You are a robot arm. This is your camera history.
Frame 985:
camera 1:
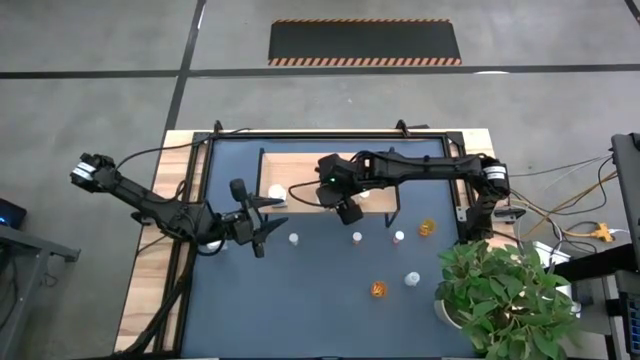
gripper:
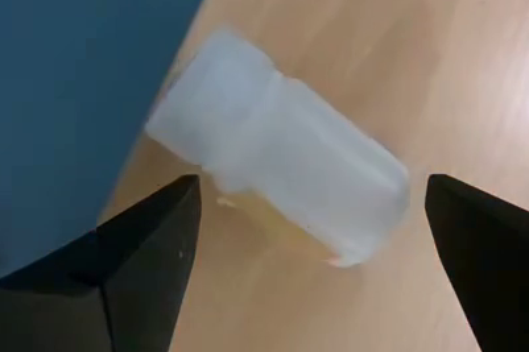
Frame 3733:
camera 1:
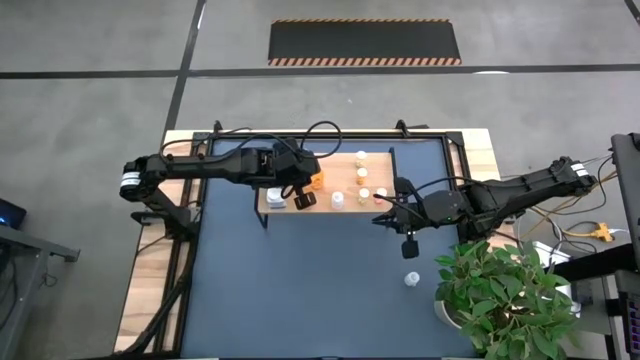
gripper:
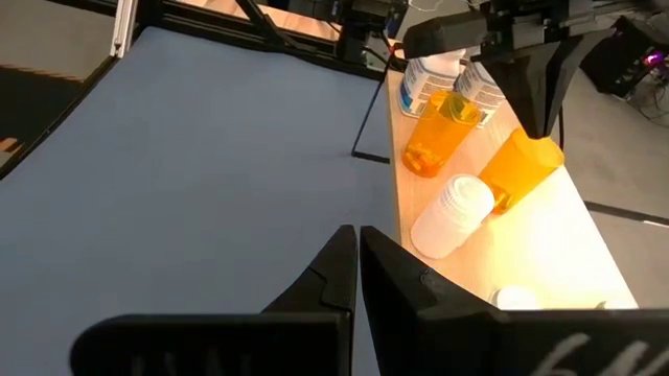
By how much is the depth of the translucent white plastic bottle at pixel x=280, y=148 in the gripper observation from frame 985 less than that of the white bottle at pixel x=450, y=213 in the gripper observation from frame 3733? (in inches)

4 inches

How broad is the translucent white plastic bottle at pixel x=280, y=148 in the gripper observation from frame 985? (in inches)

1 inch

